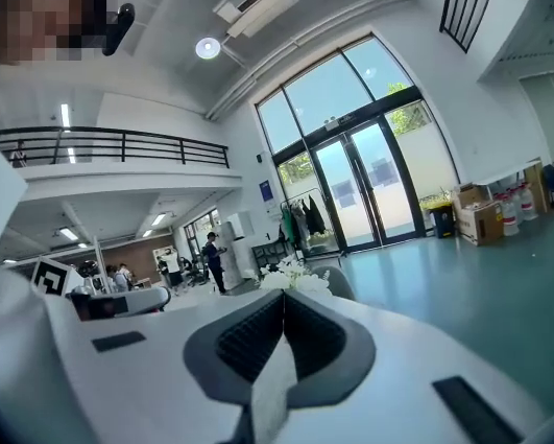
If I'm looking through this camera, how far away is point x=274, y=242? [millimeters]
3574
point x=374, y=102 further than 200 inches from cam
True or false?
False
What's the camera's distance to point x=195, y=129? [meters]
3.684
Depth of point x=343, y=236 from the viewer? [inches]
127.3
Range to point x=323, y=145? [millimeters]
3117
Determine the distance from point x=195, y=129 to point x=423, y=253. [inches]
224.7
